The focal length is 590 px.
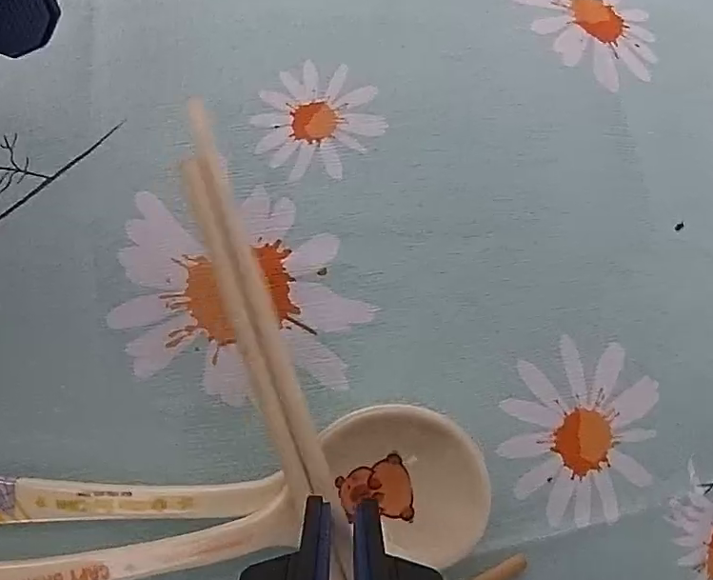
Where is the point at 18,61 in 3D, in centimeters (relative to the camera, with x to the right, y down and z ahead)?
(-10.3, -7.5, 15.0)

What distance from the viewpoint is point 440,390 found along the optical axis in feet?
0.496

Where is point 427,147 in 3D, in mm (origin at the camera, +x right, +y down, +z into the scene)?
(20, -41, 164)

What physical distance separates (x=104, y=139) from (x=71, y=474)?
0.300ft

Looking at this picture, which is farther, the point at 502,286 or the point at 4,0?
the point at 502,286

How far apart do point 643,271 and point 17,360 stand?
184 millimetres

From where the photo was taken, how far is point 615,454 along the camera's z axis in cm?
15.6

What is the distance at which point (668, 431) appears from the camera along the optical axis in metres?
0.161

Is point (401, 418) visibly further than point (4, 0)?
Yes

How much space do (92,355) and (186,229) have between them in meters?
0.041

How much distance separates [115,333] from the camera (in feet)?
0.460

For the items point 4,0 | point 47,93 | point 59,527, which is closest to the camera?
point 4,0

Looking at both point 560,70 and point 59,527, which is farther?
point 560,70

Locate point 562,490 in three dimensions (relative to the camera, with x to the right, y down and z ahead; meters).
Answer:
(0.059, 0.055, 0.151)

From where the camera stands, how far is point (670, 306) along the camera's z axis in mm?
169

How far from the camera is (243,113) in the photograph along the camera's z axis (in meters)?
0.157

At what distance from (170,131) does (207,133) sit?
0.035 feet

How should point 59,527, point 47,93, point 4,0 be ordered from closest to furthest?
point 4,0 → point 59,527 → point 47,93

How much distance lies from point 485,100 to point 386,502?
0.120m

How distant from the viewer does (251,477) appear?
13.9 centimetres

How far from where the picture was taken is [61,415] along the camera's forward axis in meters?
0.134

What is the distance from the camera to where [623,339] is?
0.536 ft

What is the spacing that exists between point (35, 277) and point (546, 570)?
164mm
